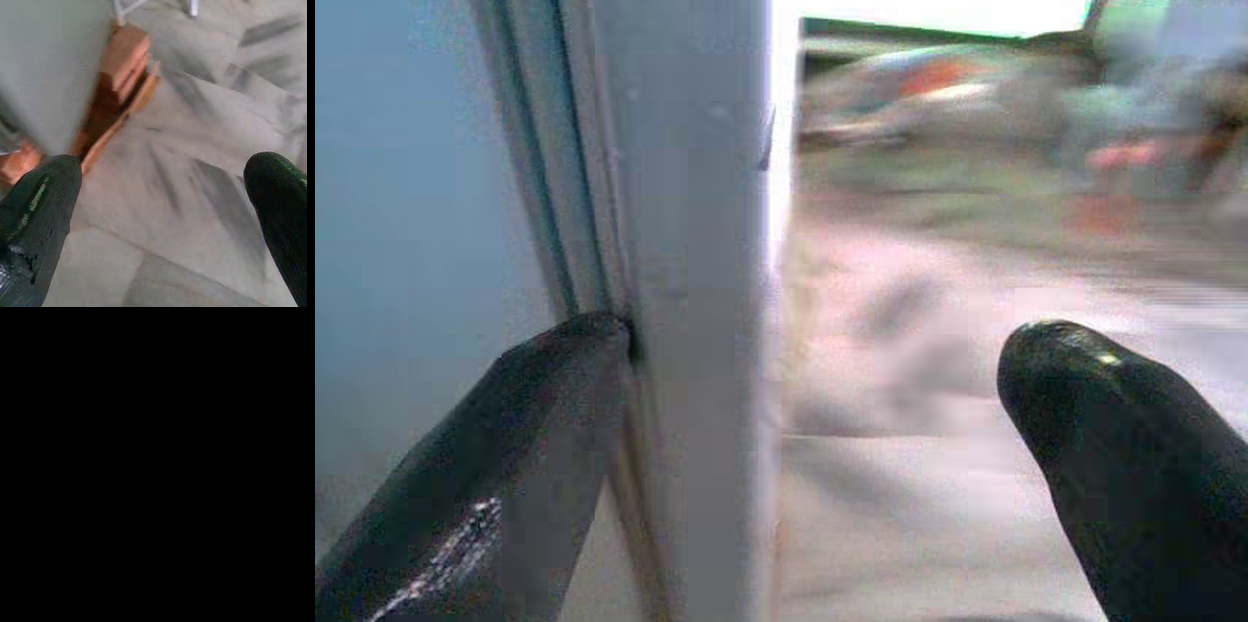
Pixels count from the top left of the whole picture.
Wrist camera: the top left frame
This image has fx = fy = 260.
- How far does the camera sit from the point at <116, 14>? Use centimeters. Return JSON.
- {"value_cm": 81.4}
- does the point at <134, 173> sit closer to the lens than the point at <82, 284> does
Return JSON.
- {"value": false}
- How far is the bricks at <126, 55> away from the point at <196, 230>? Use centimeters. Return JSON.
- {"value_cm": 55.5}
